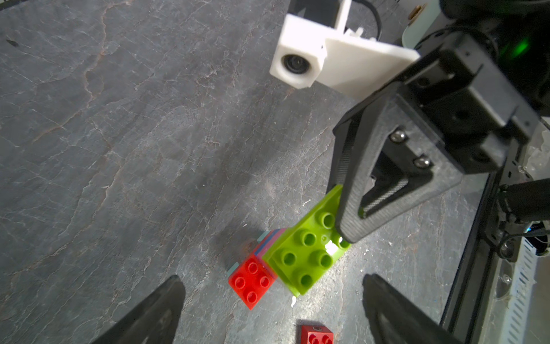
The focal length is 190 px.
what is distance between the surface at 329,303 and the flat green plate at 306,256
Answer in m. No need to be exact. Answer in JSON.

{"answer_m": 0.17}

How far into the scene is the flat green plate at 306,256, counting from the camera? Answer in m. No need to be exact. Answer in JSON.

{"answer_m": 0.12}

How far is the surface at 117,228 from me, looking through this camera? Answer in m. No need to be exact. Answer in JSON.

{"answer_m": 0.21}

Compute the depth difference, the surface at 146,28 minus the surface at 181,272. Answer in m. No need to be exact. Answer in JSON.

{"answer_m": 0.07}

